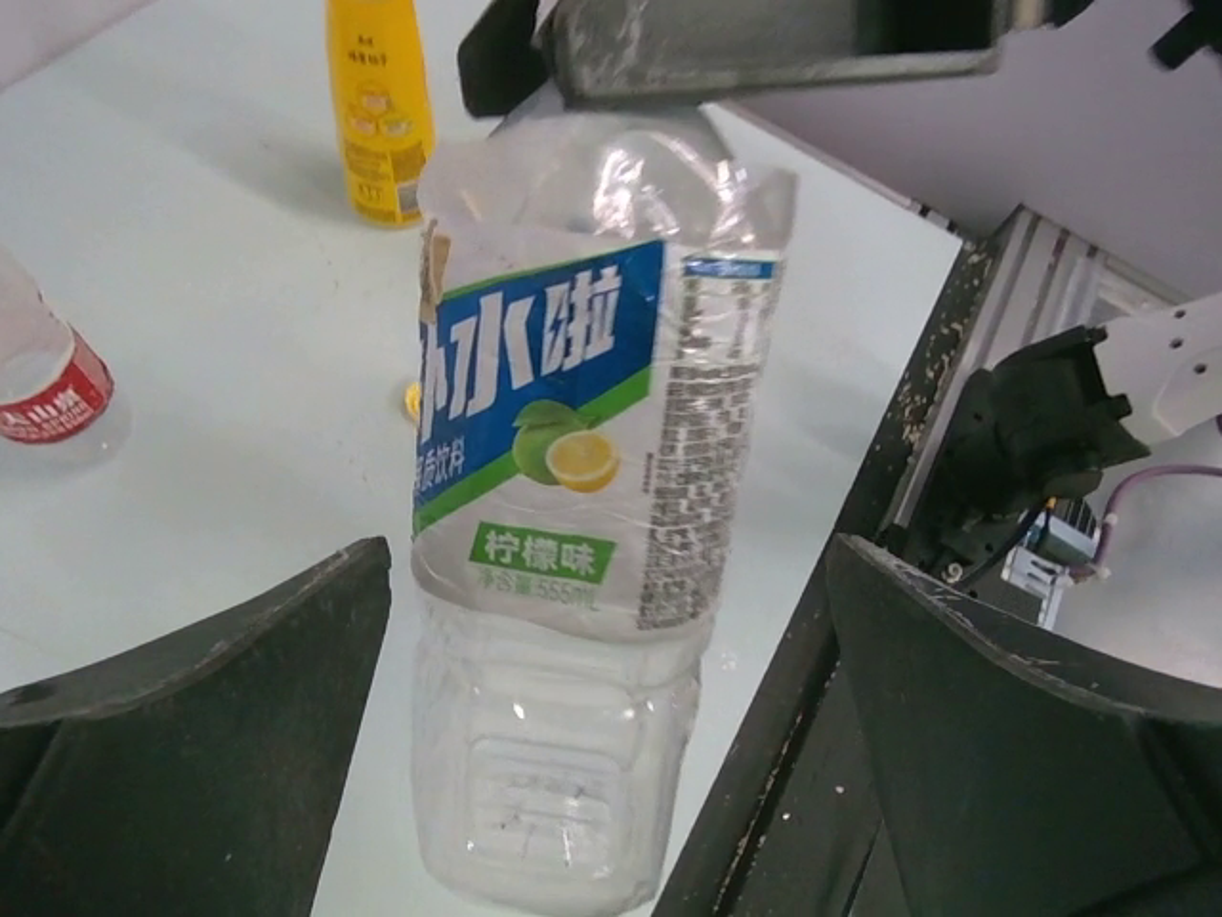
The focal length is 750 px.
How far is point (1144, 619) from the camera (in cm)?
53.1
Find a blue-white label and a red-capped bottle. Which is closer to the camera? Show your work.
Blue-white label: pixel (573, 497), depth: about 13.4 cm
Red-capped bottle: pixel (48, 392), depth: about 39.0 cm
Comparison: 13.4 < 39.0
Answer: blue-white label
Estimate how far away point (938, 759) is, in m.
0.099
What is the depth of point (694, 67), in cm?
12.1
